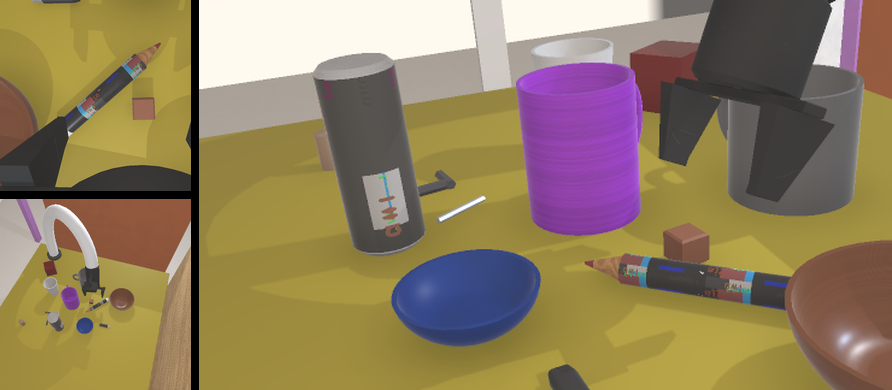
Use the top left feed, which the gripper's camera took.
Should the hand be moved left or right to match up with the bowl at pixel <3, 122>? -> left
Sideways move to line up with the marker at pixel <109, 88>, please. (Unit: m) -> left 0.014 metres
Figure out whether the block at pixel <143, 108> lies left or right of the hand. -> right
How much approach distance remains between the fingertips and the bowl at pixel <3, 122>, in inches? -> 2.3 inches
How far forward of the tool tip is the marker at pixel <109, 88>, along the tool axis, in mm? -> 51 millimetres
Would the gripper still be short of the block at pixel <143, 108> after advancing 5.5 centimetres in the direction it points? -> no
